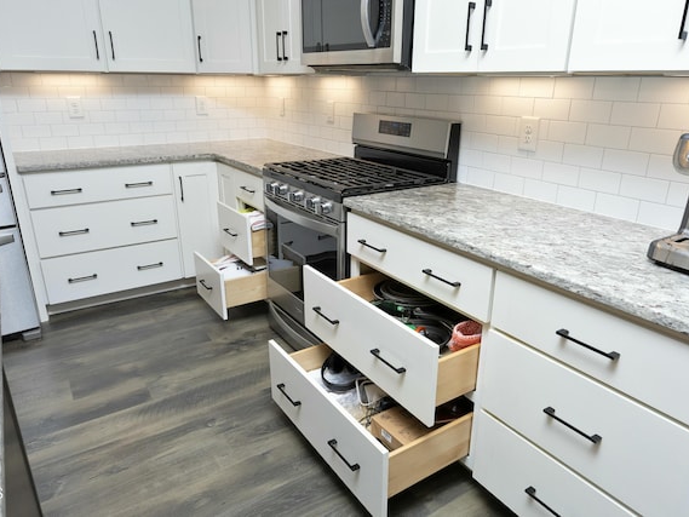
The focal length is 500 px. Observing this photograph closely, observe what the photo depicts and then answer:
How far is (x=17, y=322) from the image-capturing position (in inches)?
100.0

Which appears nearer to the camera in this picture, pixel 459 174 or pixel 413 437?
pixel 413 437

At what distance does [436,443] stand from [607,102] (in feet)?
3.97

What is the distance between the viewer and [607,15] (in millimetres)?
1263

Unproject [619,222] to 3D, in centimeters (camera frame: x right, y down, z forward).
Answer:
(89, -12, 162)

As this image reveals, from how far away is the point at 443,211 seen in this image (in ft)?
5.59

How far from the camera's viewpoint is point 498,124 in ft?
6.55

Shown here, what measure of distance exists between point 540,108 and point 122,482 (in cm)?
195

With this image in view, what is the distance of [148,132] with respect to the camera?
331 centimetres

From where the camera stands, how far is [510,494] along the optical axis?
4.70 ft

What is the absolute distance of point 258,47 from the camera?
3.07 meters

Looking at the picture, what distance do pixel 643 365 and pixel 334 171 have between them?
154 cm

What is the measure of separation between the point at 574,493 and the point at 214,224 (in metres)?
2.51

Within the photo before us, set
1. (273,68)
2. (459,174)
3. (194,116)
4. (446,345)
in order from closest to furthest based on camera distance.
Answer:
1. (446,345)
2. (459,174)
3. (273,68)
4. (194,116)

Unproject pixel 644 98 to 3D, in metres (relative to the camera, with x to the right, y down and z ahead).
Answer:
(0.91, -0.49, 1.52)

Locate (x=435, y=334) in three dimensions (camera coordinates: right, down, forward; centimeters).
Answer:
(31, 26, 171)

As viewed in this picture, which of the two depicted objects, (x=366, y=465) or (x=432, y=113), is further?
(x=432, y=113)

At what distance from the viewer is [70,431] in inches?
75.2

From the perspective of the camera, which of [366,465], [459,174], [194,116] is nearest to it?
[366,465]

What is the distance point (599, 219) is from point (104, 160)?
96.0 inches

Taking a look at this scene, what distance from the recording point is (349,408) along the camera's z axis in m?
1.78

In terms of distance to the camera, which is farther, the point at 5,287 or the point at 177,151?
the point at 177,151

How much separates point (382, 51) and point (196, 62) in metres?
1.58
